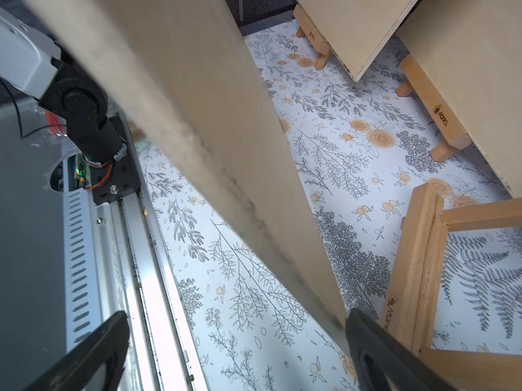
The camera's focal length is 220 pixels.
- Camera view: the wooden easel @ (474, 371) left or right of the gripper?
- right
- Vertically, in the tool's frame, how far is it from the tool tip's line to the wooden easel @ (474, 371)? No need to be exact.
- 3 inches down
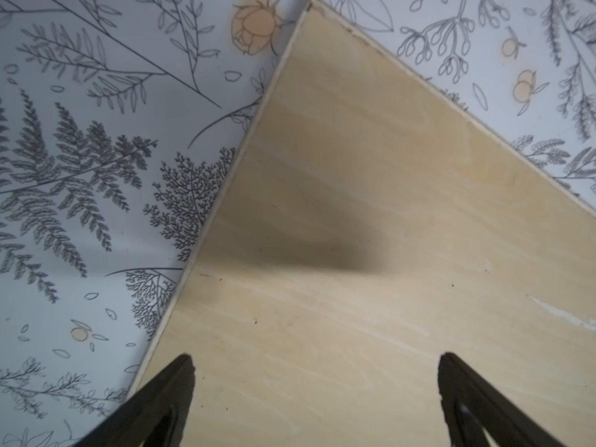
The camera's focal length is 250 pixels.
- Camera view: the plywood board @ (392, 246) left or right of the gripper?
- right
